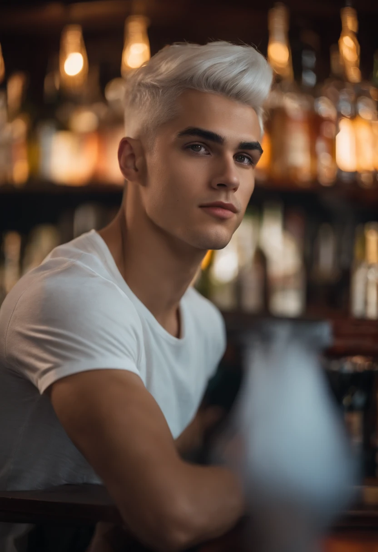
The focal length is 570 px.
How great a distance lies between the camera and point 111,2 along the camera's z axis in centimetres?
181

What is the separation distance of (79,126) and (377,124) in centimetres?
99

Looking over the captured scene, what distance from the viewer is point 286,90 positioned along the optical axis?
180 centimetres

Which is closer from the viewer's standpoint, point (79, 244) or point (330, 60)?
point (79, 244)

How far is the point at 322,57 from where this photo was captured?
1942mm

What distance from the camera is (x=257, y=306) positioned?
184 cm

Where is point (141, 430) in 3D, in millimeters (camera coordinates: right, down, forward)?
(-51, 168, 615)

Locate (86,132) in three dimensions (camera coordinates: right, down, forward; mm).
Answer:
(-349, -488, 1931)

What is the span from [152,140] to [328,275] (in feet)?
3.78

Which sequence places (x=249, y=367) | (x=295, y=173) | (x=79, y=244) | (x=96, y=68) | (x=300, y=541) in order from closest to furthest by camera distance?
(x=300, y=541) → (x=79, y=244) → (x=249, y=367) → (x=295, y=173) → (x=96, y=68)

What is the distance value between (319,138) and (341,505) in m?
1.40

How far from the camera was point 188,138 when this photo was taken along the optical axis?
2.82 feet

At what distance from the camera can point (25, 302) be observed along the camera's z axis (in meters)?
0.75

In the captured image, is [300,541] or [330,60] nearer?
[300,541]

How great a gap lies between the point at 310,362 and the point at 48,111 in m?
1.35

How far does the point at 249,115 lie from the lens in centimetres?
89

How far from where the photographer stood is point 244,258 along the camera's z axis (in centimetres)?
194

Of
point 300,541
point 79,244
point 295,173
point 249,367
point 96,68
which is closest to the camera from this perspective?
point 300,541

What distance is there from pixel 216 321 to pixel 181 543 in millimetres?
712

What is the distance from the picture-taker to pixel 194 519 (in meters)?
0.59

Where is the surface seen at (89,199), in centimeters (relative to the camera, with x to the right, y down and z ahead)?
(-37, -29, 210)

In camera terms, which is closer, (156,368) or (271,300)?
(156,368)

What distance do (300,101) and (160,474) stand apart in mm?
1487
